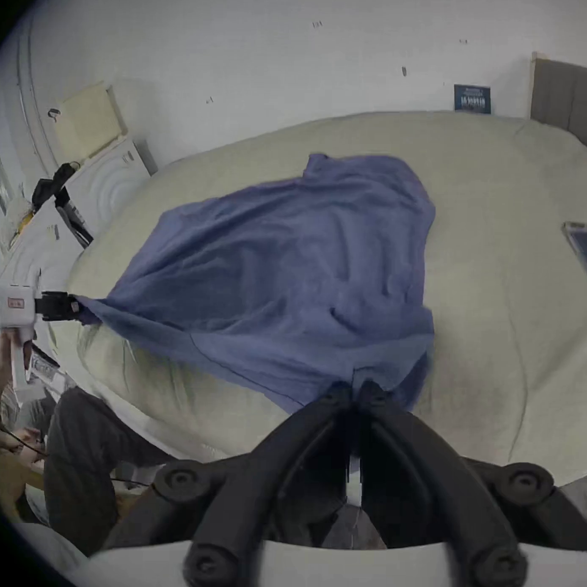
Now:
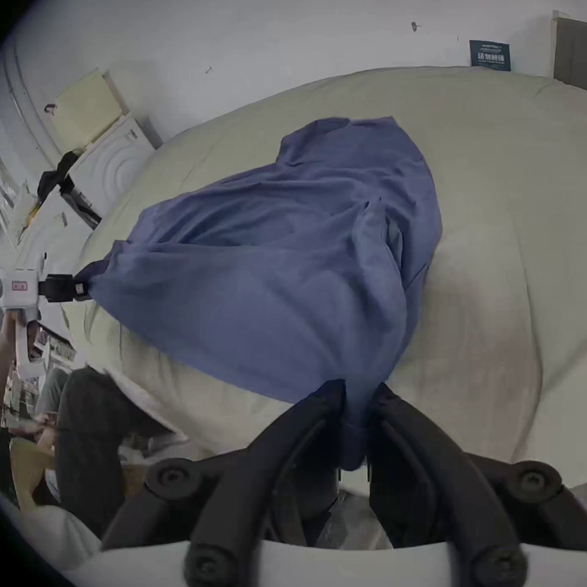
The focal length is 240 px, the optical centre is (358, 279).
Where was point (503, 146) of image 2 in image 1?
[485, 188]
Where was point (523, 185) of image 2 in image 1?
[502, 221]
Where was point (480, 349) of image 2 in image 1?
[473, 356]
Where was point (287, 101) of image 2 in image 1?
[286, 139]
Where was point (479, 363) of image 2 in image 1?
[472, 368]
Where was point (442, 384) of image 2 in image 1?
[443, 386]
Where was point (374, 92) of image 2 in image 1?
[368, 135]
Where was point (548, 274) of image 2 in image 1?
[525, 294]
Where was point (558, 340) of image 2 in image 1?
[537, 345]
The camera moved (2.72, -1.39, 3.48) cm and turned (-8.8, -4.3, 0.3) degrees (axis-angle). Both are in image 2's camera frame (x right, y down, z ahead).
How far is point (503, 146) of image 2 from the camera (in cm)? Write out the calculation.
Same point in image 1: (485, 188)
Lens distortion: too large to triangulate
Depth ≈ 27.5 cm
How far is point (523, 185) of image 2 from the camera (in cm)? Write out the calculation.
Same point in image 1: (502, 221)
Lens distortion: too large to triangulate
Depth ≈ 23.4 cm
